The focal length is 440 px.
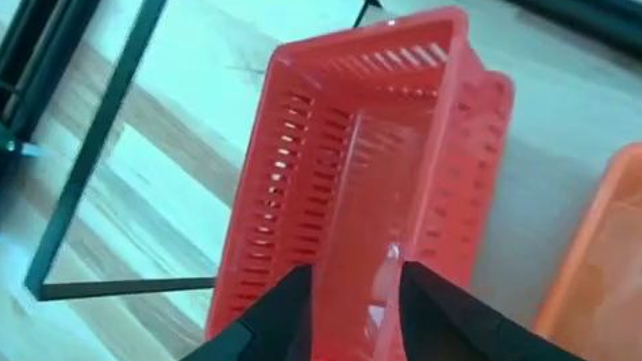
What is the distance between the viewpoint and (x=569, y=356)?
0.063 m

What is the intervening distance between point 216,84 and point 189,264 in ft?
0.496

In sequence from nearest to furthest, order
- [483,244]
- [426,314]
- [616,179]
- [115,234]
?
[426,314]
[616,179]
[483,244]
[115,234]

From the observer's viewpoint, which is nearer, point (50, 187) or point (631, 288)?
point (631, 288)

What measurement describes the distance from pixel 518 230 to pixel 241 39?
0.255m

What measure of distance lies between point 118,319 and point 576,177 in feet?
1.231

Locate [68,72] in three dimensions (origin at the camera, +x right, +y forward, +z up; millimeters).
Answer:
(-253, 438, 108)

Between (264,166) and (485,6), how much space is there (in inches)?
7.25

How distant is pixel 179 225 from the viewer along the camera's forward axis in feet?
1.206

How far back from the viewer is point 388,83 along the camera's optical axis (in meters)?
0.227

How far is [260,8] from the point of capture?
36.1 centimetres

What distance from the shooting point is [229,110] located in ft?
1.186

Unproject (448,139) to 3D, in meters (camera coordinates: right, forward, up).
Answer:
(0.045, 0.158, 0.014)

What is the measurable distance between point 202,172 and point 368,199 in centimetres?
16.6

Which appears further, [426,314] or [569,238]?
[569,238]

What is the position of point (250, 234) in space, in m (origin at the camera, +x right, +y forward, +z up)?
(-0.036, 0.223, -0.028)

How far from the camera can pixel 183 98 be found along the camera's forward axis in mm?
381

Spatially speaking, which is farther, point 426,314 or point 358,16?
point 358,16

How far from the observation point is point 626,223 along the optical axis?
0.805 feet

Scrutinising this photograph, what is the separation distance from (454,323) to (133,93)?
39.7 centimetres

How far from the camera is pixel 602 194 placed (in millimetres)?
173

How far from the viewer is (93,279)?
396mm

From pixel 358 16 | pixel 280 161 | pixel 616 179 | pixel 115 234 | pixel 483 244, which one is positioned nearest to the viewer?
pixel 616 179
